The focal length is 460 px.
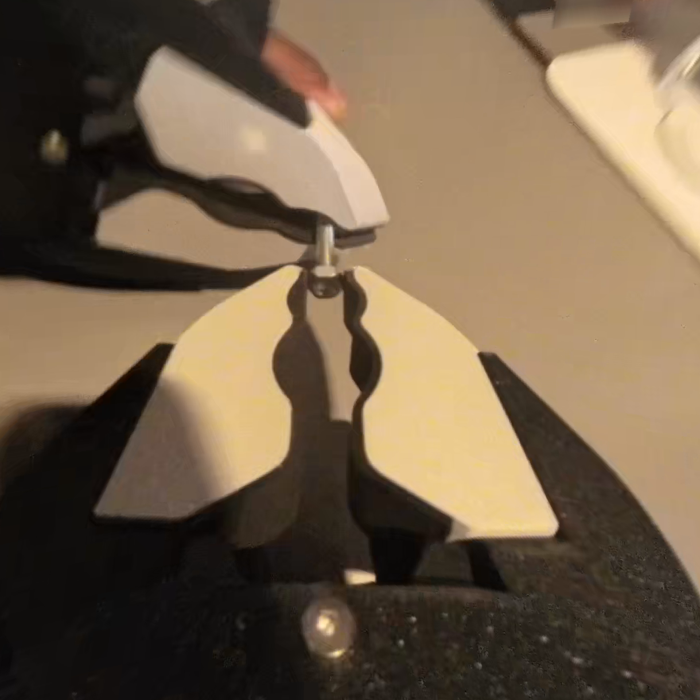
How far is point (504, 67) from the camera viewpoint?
11.63 inches

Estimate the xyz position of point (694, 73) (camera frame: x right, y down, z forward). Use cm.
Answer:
(27.0, -22.2, 35.8)

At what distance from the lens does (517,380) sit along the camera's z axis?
0.09 meters

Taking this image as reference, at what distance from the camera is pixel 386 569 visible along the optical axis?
162 millimetres

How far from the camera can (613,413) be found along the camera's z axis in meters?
0.21

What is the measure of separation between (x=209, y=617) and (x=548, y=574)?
4.0 cm

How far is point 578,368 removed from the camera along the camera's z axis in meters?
0.22

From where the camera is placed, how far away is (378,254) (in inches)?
8.19

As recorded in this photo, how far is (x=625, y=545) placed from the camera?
65 millimetres

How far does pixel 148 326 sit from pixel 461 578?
14.1cm

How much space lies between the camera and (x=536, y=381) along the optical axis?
209mm

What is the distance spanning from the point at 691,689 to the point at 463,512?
0.088ft

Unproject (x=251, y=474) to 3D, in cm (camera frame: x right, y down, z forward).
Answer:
(-1.5, 1.7, 7.0)

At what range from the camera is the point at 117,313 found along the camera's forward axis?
0.16 metres

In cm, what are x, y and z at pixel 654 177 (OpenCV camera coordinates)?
(19.0, -11.2, 29.1)
